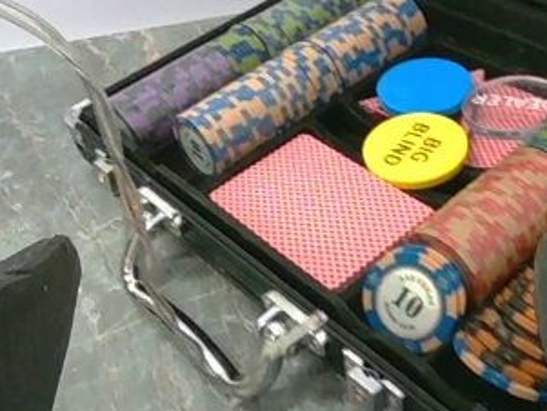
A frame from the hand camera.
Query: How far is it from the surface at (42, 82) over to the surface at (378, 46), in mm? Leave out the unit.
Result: 233
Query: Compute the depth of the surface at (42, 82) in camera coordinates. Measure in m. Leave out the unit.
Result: 0.523
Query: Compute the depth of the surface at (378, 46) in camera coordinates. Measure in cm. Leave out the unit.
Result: 42.4
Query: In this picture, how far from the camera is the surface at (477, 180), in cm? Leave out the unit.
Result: 32.6
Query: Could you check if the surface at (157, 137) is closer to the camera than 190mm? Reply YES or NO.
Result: NO.
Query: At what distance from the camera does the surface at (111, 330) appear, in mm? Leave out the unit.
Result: 358
